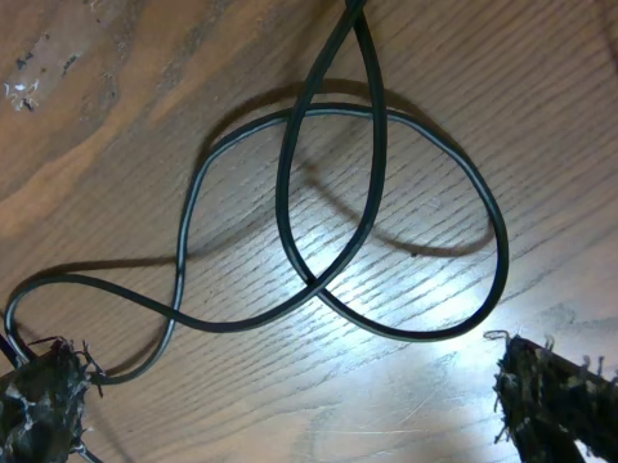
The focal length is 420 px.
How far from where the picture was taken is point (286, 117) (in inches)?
6.66

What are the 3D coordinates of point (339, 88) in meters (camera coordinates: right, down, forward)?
(0.012, -0.057, 0.166)

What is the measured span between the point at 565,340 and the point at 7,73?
28.5 centimetres

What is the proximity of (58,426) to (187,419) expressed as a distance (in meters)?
0.185

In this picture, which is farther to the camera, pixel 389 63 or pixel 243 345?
pixel 243 345

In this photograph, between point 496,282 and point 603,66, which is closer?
point 603,66

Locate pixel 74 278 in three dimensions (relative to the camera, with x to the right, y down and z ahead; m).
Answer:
(-0.119, 0.024, 0.204)

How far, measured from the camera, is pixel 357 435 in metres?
0.251

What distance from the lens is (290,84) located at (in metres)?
0.165

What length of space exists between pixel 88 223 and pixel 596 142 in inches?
8.80

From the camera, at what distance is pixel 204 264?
7.94 inches

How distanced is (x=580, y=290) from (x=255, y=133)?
166mm

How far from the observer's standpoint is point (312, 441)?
0.255 m

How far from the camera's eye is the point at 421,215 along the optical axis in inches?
7.41

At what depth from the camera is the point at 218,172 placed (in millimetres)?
181

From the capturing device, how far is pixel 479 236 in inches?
7.55

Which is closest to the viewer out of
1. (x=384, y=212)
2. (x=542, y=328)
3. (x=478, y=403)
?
(x=384, y=212)
